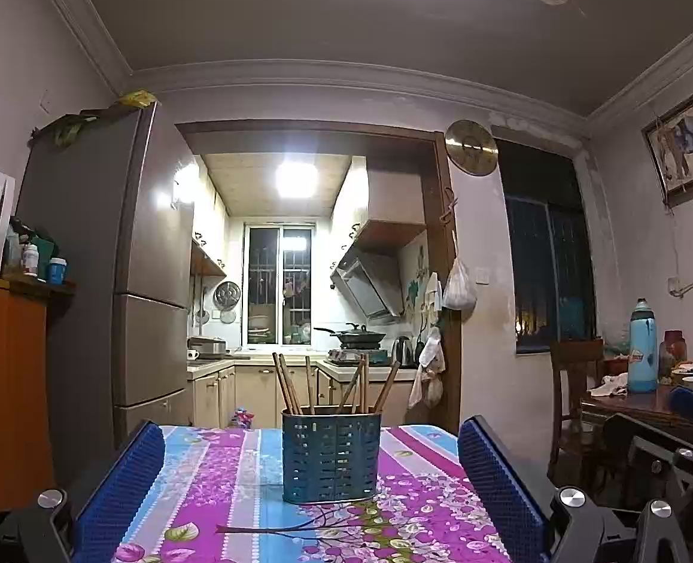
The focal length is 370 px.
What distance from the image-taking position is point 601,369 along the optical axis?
5.963 ft

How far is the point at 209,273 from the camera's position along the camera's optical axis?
11.711 ft

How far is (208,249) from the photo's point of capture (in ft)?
9.50

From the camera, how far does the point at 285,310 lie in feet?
13.13

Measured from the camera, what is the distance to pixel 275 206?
12.148 ft

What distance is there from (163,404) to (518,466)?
135.2 cm

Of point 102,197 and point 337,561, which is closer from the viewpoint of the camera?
point 337,561

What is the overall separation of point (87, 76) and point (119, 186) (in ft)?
3.37

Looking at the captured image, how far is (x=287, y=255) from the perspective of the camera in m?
4.09

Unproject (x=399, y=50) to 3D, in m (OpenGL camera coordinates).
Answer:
(0.331, 1.317, -1.793)

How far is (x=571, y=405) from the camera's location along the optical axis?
179.6 cm

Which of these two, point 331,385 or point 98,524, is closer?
point 98,524

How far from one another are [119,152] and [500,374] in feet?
6.57

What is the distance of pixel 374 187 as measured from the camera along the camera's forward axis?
7.125 ft

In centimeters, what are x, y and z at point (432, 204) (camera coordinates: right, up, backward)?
(50.1, 44.3, -206.0)

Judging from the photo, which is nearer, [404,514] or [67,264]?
[404,514]

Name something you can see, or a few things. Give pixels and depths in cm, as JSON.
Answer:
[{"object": "tall grey fridge", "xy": [114, 276], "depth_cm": 97.0}]

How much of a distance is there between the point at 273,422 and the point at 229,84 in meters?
2.84
